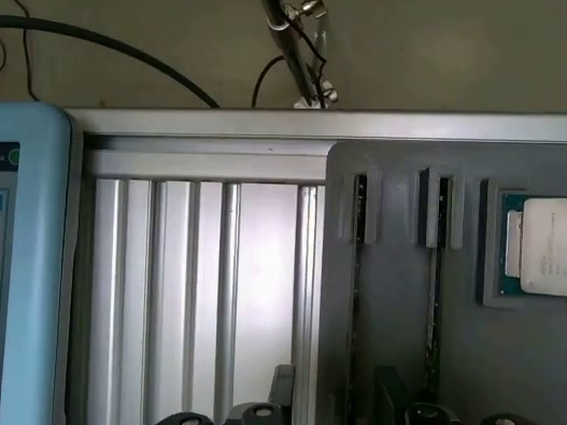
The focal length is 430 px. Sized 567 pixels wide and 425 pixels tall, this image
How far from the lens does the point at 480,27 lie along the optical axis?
1.01 meters

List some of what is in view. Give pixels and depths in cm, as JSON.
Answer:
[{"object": "grey holder", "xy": [538, 384], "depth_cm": 18.9}, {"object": "light-blue framed screen", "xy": [1, 277], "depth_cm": 20.5}, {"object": "processor chip", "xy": [566, 246], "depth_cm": 17.6}]

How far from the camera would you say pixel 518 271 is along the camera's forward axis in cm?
18.1

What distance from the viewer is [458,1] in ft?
3.36

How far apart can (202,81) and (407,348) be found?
104.1 cm

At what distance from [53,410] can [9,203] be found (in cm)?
10.0

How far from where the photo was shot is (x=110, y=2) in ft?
3.86

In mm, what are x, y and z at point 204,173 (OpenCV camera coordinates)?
(-41, -20, 225)

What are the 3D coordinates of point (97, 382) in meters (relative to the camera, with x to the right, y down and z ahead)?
(-0.101, 0.092, 0.232)

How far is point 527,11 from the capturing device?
99.9cm

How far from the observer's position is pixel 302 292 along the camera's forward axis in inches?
8.63

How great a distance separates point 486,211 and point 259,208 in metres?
0.11

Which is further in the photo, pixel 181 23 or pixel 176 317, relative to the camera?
pixel 181 23

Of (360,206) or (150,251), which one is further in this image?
(150,251)

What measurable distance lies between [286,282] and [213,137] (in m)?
0.09

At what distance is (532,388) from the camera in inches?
7.47

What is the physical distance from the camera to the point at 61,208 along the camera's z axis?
0.672 feet

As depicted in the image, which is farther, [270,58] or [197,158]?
[270,58]
